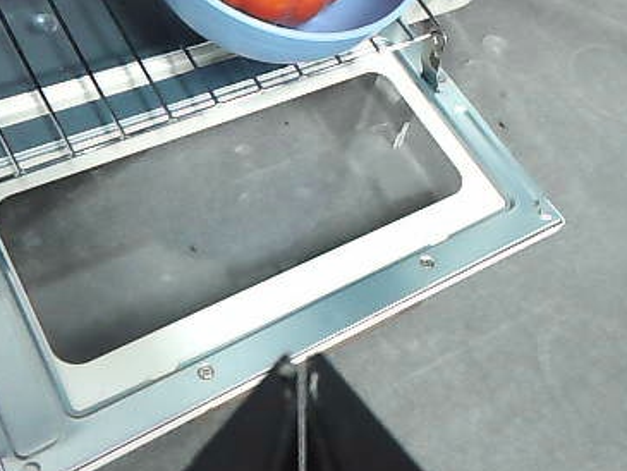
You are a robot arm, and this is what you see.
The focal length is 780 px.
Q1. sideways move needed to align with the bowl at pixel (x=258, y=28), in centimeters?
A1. left 1.9cm

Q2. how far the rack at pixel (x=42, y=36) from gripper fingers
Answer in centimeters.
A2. 34.6cm

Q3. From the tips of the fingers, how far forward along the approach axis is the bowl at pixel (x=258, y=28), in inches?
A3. 8.2in

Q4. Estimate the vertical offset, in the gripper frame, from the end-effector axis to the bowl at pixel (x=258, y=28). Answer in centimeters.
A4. up 2.3cm

